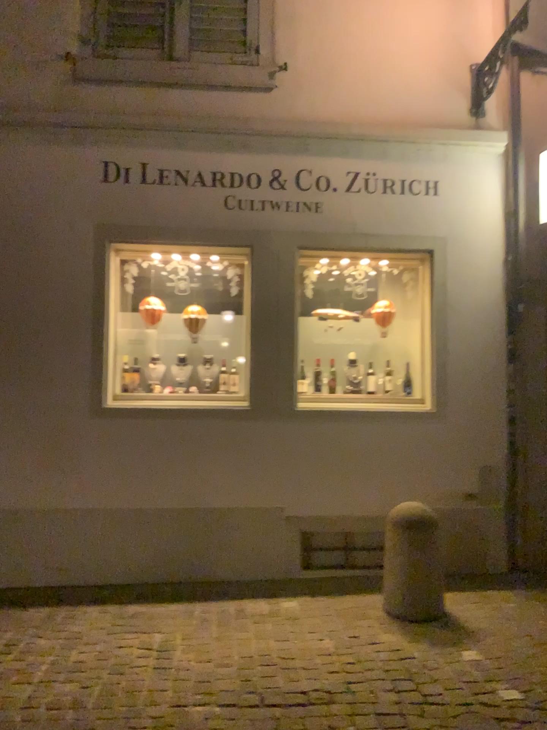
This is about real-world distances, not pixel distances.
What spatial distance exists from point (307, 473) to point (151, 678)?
6.32 feet

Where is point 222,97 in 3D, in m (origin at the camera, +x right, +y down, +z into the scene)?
(-0.38, -1.97, 4.65)

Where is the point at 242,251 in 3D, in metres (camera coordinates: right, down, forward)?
(-0.23, -0.82, 4.74)

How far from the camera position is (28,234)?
4555 mm

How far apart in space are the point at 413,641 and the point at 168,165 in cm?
366

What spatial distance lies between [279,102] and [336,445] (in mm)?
2655

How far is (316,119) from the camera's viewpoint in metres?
4.78

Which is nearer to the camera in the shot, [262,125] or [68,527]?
[68,527]

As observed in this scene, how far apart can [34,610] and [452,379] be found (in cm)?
341

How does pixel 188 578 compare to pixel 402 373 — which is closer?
pixel 188 578

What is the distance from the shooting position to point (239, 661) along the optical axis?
323cm

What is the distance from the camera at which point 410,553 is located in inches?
148

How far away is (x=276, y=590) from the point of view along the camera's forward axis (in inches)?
167

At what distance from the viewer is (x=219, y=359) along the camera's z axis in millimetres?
4867

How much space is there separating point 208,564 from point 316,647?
1.35 m

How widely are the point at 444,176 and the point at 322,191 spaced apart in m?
0.98

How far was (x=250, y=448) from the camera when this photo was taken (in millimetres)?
4602

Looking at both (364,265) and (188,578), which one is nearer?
(188,578)

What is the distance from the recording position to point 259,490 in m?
4.58

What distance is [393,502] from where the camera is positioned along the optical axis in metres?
4.65

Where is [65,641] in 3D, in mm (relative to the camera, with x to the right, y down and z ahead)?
(-1186, 1630, 3510)
